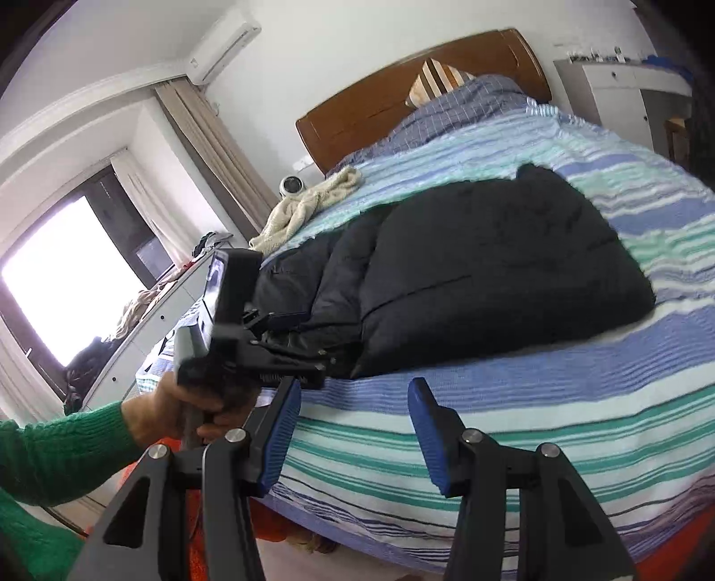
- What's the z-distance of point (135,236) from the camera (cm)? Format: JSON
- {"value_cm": 224}
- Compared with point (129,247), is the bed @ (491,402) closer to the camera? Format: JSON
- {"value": true}
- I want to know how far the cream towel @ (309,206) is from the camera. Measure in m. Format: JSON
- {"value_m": 0.95}
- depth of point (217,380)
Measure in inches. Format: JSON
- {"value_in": 8}
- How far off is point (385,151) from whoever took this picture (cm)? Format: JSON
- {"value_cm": 149}
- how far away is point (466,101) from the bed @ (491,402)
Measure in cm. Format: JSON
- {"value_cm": 158}
